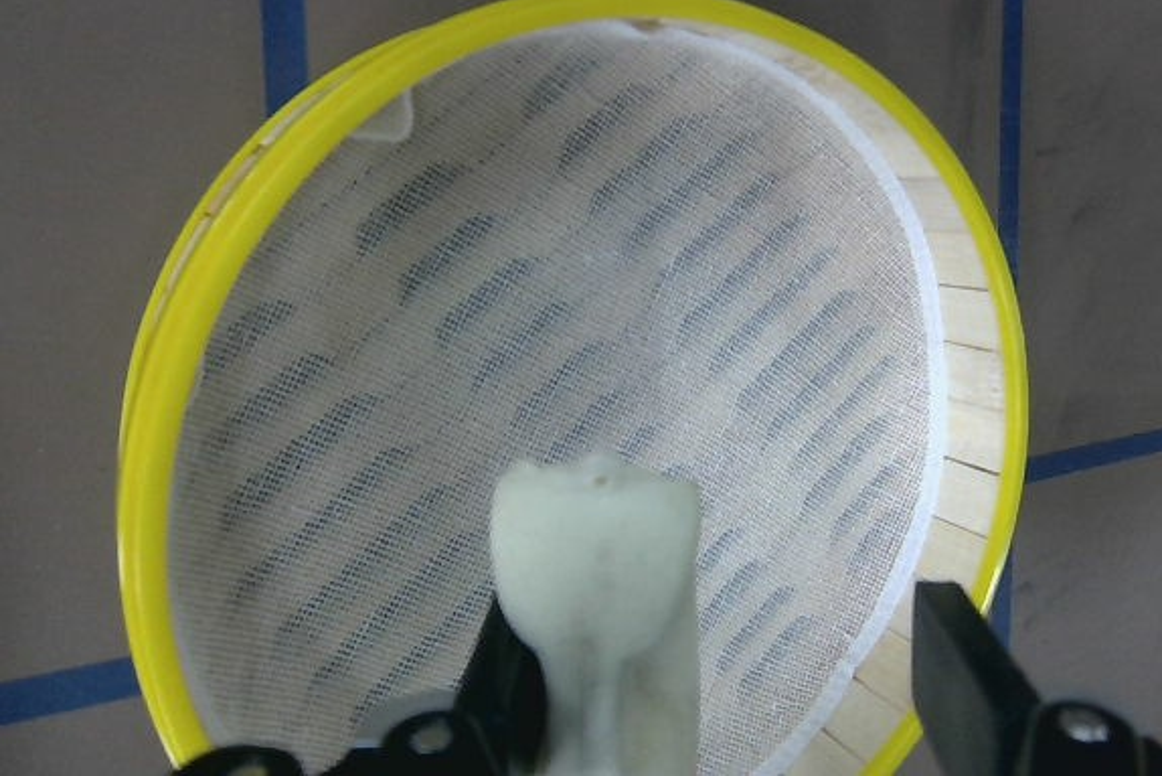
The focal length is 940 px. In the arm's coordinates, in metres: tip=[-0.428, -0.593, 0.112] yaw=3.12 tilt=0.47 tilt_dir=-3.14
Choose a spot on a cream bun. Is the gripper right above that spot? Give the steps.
Cream bun: at (598, 594)
Spot straight below the gripper: (515, 468)
Offset right in the image ≈ -0.028 m, ignoring height (the point only appears right of the landing spot because of the viewpoint)
Offset up in the image ≈ 0.016 m, ignoring height (the point only appears below the landing spot because of the viewpoint)
Image right, in the arm's axes = (cos(yaw), sin(yaw)) = (cos(3.12), sin(3.12)) = (-1.000, 0.022)
Image up, in the arm's axes = (-sin(yaw), cos(yaw)) = (-0.022, -1.000)
Move = offset right × image right + offset up × image up = -0.028 × (-1.000, 0.022) + 0.016 × (-0.022, -1.000) = (0.028, -0.017) m
New position = tip + move = (-0.428, -0.593) + (0.028, -0.017) = (-0.400, -0.610) m
Distance to move = √(0.028² + (-0.017)²) = 0.033 m
Lined up (within 0.02 m)? 0.033 ≥ 0.02, so no
